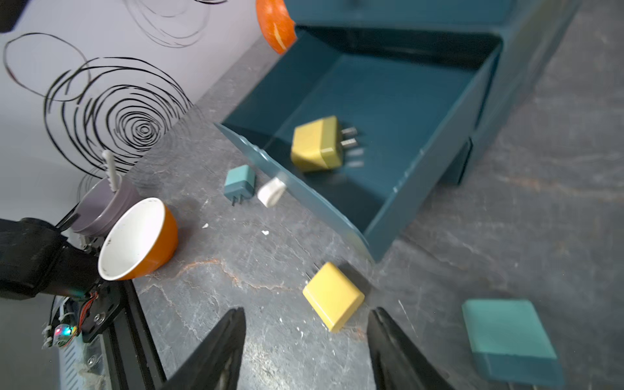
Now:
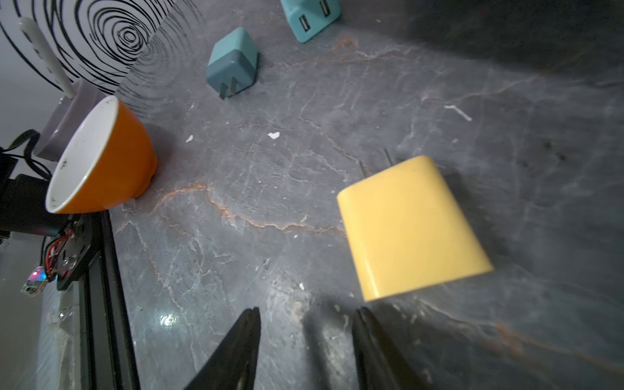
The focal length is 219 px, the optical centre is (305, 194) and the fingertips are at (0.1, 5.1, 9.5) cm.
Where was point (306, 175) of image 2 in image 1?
[283, 258]
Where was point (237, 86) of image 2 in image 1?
[243, 198]
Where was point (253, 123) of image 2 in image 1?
[252, 223]
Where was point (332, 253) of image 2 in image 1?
[296, 301]
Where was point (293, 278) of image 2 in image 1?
[276, 316]
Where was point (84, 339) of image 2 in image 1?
[115, 378]
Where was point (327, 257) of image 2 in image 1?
[293, 304]
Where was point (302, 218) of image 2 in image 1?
[281, 283]
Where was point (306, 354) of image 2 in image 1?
[283, 354]
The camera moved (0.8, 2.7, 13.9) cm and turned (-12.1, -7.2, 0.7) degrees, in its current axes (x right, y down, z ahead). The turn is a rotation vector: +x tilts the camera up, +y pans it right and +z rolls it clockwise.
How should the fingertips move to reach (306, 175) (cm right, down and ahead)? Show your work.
Same point in image 1: (283, 258)
Lens distortion: small, but non-square pixels can throw off triangulation
Estimated depth ≈ 14.1 cm
Right of the camera = (x - centre x) × depth / focal length = (306 - 305) × 14.1 / 219 = 0.1 cm
Down from the camera = (y - centre y) × depth / focal length = (175 - 194) × 14.1 / 219 = -1.2 cm
From the fingertips = (right, down, depth) - fingertips = (0.1, -1.2, 14.1) - (0.1, 5.1, 9.5) = (0.0, -6.3, 4.6) cm
If I closed now, would that point be between the fingertips? no
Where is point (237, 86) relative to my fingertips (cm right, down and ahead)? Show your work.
Same point in image 1: (243, 198)
Lens distortion: small, but non-square pixels can throw off triangulation
Estimated depth ≈ 20.5 cm
Right of the camera ≈ -6.3 cm
Down from the camera ≈ -9.4 cm
From the fingertips = (right, down, depth) - fingertips = (-6.3, -9.4, 20.5) - (0.1, 5.1, 9.5) = (-6.4, -14.5, 11.0) cm
If I closed now, would that point be between the fingertips? no
